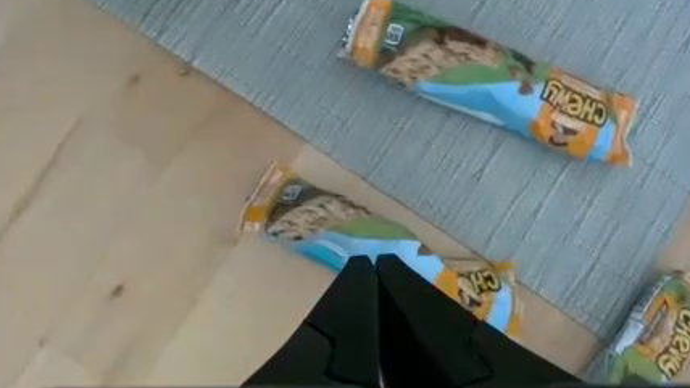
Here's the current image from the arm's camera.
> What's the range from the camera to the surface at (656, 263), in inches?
The surface at (656, 263) sits about 10.1 inches away.
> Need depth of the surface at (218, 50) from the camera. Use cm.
About 24.0 centimeters.
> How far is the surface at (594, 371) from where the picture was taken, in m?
About 0.243 meters.
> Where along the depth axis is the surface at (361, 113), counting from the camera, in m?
It's roughly 0.246 meters from the lens.
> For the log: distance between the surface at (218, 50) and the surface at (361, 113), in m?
It's about 0.073 meters.
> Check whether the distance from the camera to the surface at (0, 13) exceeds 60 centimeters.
no
